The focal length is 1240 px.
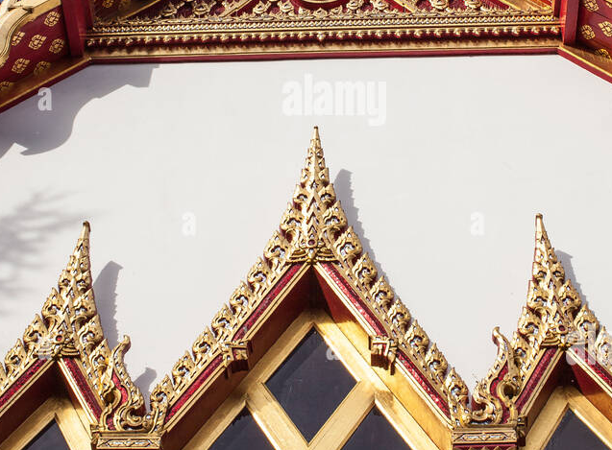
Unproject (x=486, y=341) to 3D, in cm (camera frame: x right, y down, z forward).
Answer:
(72, 46, 499)

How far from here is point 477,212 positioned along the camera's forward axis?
557 centimetres

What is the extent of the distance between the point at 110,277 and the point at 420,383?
1.48m

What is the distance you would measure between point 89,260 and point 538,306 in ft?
6.30

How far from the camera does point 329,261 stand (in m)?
5.16

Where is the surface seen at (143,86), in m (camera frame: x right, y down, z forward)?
(-0.85, -0.73, 6.50)

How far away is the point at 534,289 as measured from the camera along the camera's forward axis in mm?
5070

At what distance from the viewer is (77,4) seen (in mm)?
6526

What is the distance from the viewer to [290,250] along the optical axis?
5.22m

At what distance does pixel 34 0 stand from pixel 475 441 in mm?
3350

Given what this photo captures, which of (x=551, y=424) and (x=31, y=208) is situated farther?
(x=31, y=208)

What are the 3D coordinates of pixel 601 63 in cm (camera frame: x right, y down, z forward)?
(155, -84, 642)

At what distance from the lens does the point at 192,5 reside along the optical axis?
700 centimetres

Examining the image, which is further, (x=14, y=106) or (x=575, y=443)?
(x=14, y=106)

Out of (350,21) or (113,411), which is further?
(350,21)

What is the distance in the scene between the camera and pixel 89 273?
207 inches

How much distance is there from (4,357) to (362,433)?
145cm

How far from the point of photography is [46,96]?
6.46 metres

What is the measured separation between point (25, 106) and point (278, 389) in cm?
232

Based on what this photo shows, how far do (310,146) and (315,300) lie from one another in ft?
2.94

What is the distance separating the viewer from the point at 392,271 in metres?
5.31
